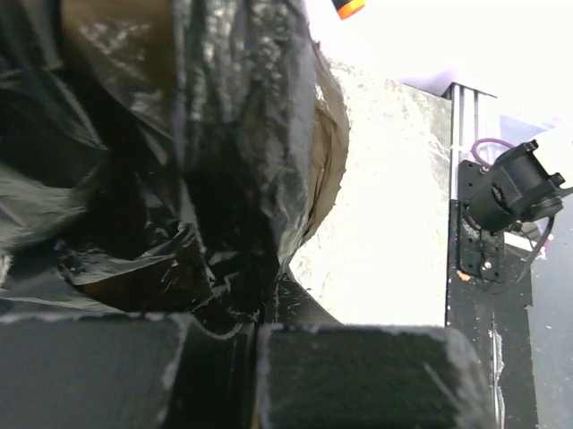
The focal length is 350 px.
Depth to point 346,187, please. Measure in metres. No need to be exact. Roughly 0.51 metres.
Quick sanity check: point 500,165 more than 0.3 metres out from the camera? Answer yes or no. Yes.
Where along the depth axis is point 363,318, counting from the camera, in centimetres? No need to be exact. Roughly 43 centimetres.
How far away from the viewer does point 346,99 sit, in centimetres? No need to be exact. Roughly 60 centimetres.
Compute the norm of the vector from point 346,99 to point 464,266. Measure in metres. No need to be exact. Roughly 0.33 metres.
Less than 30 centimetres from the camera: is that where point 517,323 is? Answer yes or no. No.
